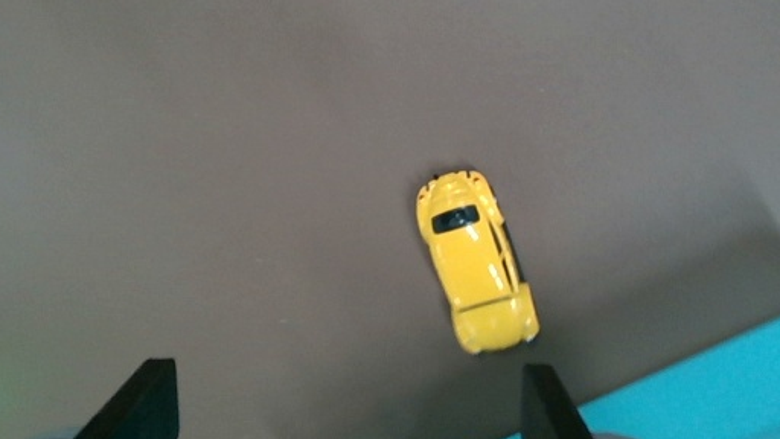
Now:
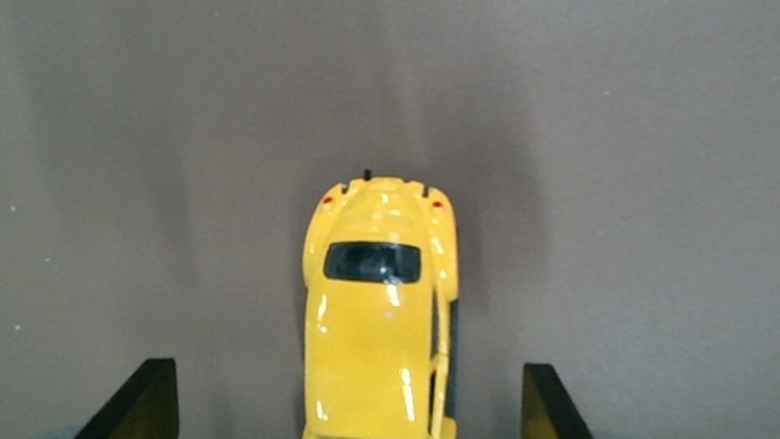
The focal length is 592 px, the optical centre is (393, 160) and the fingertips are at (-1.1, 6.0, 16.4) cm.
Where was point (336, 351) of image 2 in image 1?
[453, 268]
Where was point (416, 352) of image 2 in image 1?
[492, 254]
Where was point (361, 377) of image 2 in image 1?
[470, 276]
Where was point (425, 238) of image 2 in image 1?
[476, 198]
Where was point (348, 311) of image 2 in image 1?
[452, 247]
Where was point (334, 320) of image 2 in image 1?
[447, 254]
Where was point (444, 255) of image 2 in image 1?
[488, 203]
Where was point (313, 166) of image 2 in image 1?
[405, 182]
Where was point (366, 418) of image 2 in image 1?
[479, 293]
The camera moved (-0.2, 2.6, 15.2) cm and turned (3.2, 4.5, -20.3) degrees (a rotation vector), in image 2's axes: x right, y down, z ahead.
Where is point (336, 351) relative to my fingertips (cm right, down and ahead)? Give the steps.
In image 1: (453, 268)
Lens distortion: small
Corrected for the turn = (453, 268) rotated by (-3.2, -4.5, 20.3) degrees = (360, 308)
Disparity in y = 308 − 351 = -43 px
Pixels from centre = 308 − 160 = 148 px
Depth = (focal length × move down − pixels from centre × move ahead) ÷ disparity = (592 × 2.6 − 148 × 15.2) ÷ (-43) = (1539.2 − 2249.6) ÷ (-43) = -710.4 ÷ (-43) = 16.5 cm
Right of the camera = (x − centre x) × depth ÷ focal length = (336 − 393) × 16.5 ÷ 592 = -1.6 cm
Down from the camera = (y − centre y) × depth ÷ focal length = (351 − 160) × 16.5 ÷ 592 = 5.3 cm
From the fingertips = (right, down, depth) − fingertips = (-1.6, 5.3, 16.5) − (-1.1, 6.0, 16.4) = (-0.5, -0.7, 0.1) cm
If I closed now, would that point be between the fingertips? yes
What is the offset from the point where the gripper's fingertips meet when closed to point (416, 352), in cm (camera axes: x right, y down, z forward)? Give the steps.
In image 1: (492, 254)
Lens distortion: small
Corrected for the turn = (492, 254) rotated by (-3.2, -4.5, 20.3) degrees = (402, 307)
Disparity in y = 307 − 352 = -45 px
Pixels from centre = 307 − 160 = 147 px
Depth = (focal length × move down − pixels from centre × move ahead) ÷ disparity = (592 × 2.6 − 147 × 15.2) ÷ (-45) = (1539.2 − 2234.4) ÷ (-45) = -695.2 ÷ (-45) = 15.4 cm
Right of the camera = (x − centre x) × depth ÷ focal length = (416 − 393) × 15.4 ÷ 592 = 0.6 cm
Down from the camera = (y − centre y) × depth ÷ focal length = (352 − 160) × 15.4 ÷ 592 = 5.0 cm
From the fingertips = (right, down, depth) − fingertips = (0.6, 5.0, 15.4) − (-1.1, 6.0, 16.4) = (1.7, -1.0, -1.0) cm
If I closed now, would that point be between the fingertips? maybe
